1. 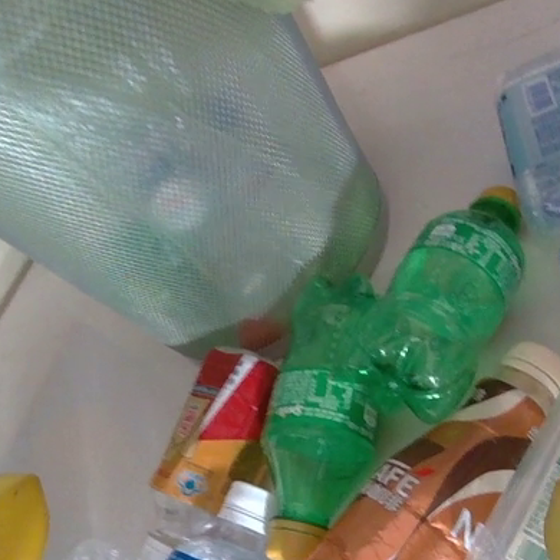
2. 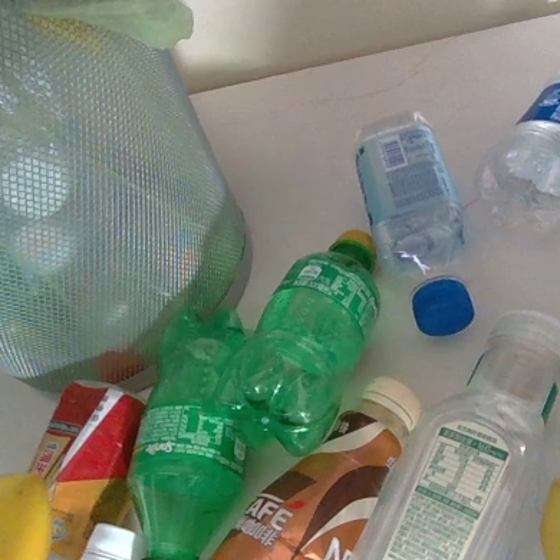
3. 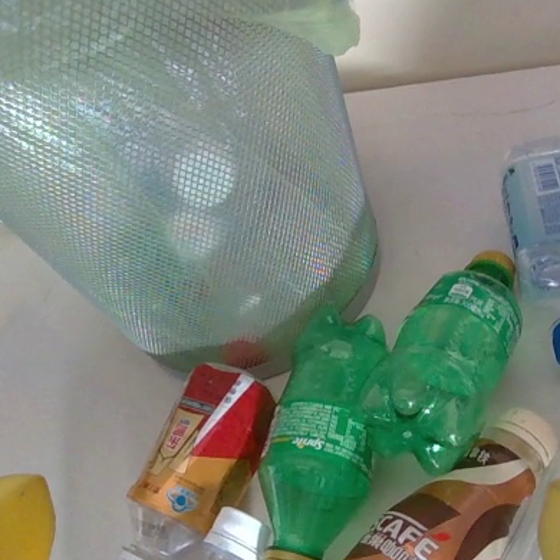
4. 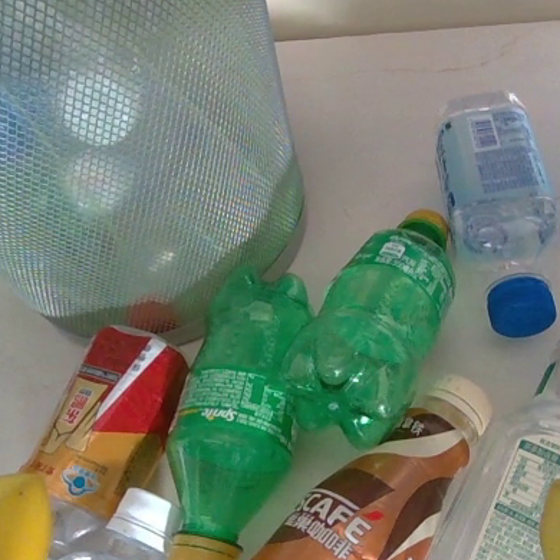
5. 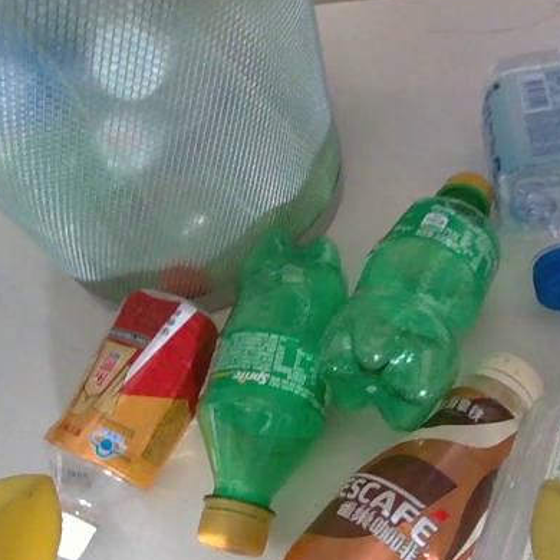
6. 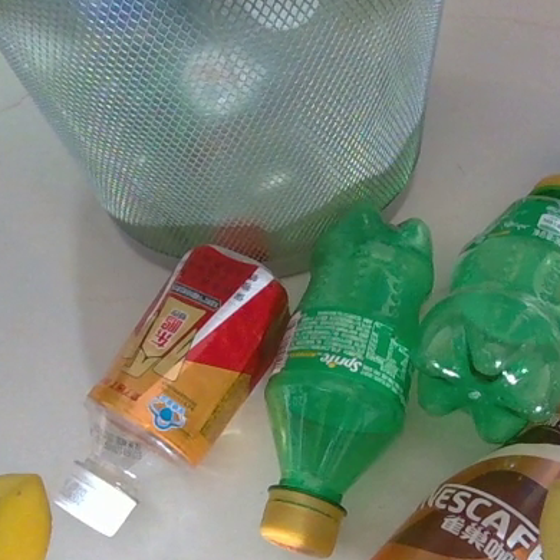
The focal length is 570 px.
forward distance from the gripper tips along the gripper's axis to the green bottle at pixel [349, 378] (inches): 4.7
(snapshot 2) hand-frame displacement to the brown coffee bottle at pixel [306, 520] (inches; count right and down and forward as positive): (0.2, 4.7, 4.2)
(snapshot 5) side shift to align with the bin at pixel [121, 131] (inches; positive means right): -2.9
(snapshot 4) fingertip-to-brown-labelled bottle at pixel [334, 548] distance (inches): 5.2
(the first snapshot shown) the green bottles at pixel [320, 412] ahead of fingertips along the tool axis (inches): 6.2
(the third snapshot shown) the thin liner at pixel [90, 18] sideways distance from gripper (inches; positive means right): -2.9
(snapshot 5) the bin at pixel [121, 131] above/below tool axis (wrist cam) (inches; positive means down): -1.2
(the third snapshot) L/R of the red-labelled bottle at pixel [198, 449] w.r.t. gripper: left
